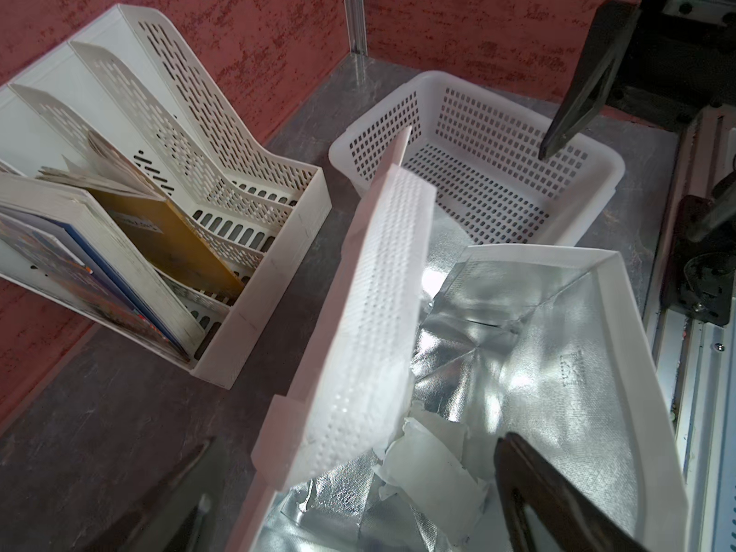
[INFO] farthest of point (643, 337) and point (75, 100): Point (75, 100)
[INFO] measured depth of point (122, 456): 401 millimetres
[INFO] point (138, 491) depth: 381 millimetres
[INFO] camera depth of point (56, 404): 437 millimetres
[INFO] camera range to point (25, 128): 338 millimetres
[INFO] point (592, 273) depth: 203 millimetres
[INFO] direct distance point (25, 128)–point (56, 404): 351 millimetres
